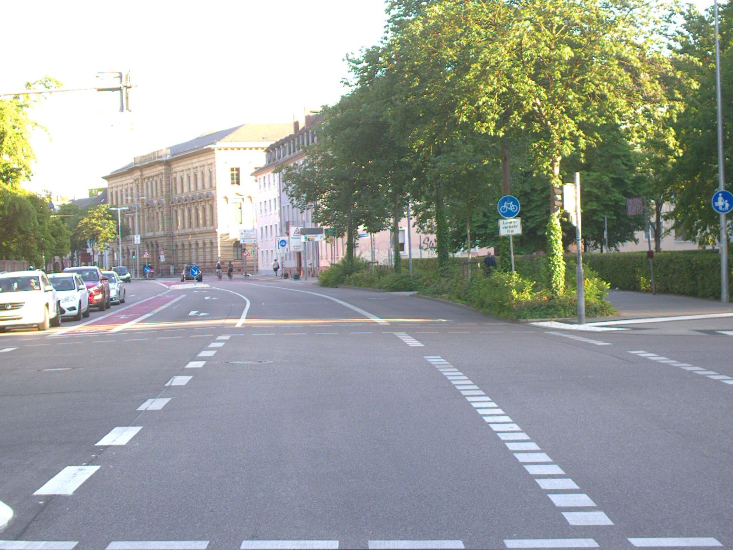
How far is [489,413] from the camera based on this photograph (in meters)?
15.3

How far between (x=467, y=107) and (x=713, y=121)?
10.6 m

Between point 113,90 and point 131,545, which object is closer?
point 131,545

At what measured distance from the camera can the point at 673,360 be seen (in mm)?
21872

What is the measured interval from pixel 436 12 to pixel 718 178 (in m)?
11.4

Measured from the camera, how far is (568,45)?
37258 mm

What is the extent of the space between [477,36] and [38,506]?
3049cm

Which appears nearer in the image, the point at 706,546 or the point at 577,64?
the point at 706,546

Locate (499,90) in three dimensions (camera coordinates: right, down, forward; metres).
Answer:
(2.92, -4.01, 34.47)

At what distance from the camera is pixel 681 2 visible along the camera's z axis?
35717mm

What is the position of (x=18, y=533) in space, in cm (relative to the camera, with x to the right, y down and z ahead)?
(-196, 144, 883)

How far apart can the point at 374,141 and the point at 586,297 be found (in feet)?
76.5

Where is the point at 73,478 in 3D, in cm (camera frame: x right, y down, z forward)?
(-207, 143, 1109)

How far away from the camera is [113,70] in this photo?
35001mm

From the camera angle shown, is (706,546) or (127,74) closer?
(706,546)

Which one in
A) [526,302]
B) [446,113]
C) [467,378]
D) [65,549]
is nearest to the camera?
[65,549]

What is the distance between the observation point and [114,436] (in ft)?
45.1

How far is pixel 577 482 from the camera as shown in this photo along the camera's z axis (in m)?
10.8

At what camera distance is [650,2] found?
115 feet

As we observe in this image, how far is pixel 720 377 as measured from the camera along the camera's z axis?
62.4ft

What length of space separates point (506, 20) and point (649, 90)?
4594 millimetres

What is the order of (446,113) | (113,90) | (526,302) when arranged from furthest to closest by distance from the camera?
(446,113)
(526,302)
(113,90)

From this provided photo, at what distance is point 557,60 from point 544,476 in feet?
90.0
